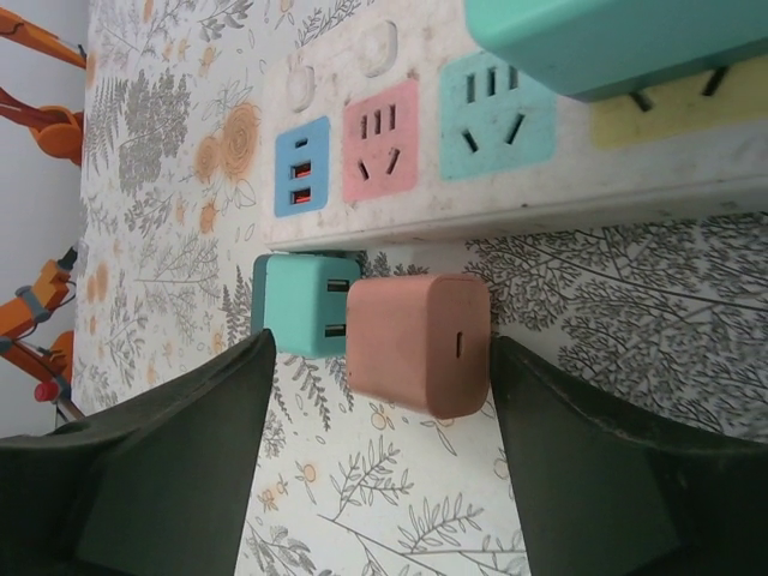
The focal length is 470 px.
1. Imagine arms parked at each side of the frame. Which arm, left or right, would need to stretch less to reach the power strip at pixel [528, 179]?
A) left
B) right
B
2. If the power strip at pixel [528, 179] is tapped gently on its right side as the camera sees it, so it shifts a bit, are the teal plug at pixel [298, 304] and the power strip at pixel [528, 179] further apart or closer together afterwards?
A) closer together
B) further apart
A
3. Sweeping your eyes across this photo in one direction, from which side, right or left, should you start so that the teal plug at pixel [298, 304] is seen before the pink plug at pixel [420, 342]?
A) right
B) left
B
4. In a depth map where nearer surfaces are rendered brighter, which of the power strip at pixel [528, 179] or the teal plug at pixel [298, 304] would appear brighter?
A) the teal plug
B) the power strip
B
